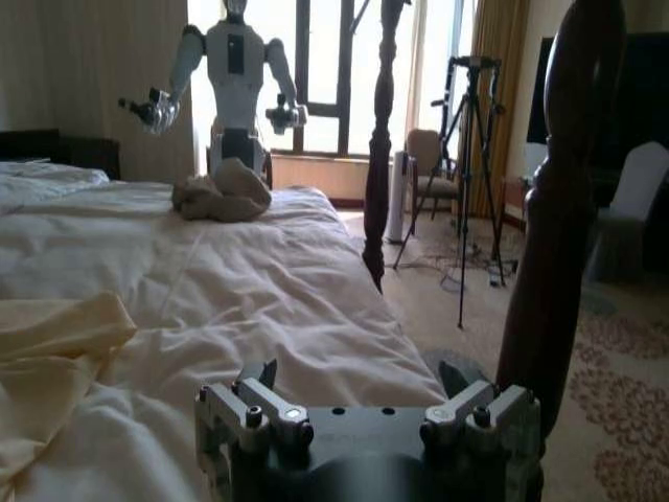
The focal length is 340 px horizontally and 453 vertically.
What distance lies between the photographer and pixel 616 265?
298.0cm

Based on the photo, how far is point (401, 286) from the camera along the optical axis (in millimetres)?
2467

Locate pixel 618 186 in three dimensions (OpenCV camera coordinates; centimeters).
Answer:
(268.8, -50.7, 322.1)

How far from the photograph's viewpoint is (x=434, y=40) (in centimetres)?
444.4

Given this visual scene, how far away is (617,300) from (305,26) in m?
3.957

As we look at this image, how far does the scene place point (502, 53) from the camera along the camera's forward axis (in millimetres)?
4444

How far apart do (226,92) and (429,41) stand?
3.571 meters

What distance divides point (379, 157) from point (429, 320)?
987mm

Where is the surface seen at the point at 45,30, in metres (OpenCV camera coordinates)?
(-2.462, -1.433, 2.855)

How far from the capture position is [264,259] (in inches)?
31.93

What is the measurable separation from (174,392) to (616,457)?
1533mm

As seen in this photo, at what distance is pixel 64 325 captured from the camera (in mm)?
465

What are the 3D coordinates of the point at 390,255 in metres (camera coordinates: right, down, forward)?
(0.475, -0.012, 3.049)

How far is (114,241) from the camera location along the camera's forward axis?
858mm

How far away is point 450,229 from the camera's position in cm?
398.7

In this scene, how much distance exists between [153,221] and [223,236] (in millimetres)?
323

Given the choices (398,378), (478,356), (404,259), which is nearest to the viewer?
(398,378)

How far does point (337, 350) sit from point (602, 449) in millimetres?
1336

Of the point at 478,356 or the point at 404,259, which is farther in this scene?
the point at 404,259

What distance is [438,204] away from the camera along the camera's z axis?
4.723 m

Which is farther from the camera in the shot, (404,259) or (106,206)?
(404,259)

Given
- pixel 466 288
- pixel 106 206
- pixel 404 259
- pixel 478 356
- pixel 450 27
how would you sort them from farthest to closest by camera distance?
pixel 450 27 > pixel 404 259 > pixel 466 288 > pixel 478 356 > pixel 106 206

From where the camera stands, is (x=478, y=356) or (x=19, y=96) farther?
(x=19, y=96)
